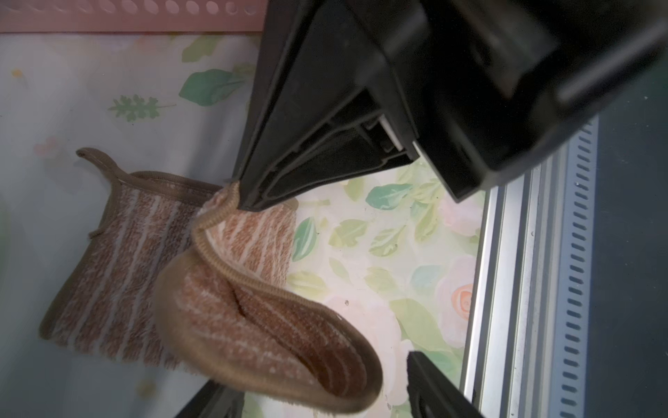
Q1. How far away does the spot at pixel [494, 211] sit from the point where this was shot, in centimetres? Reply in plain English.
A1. The spot at pixel [494, 211] sits 23.2 centimetres from the camera.

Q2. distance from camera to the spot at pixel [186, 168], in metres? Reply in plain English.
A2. The spot at pixel [186, 168] is at a depth of 0.183 metres.

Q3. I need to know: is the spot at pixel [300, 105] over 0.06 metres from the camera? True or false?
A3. true

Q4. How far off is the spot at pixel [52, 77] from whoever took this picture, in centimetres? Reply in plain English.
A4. From where the picture was taken, the spot at pixel [52, 77] is about 17.4 centimetres away.

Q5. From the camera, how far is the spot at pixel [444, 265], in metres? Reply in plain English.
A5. Measured from the camera, the spot at pixel [444, 265] is 0.214 metres away.

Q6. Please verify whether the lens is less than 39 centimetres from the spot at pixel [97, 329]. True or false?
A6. true

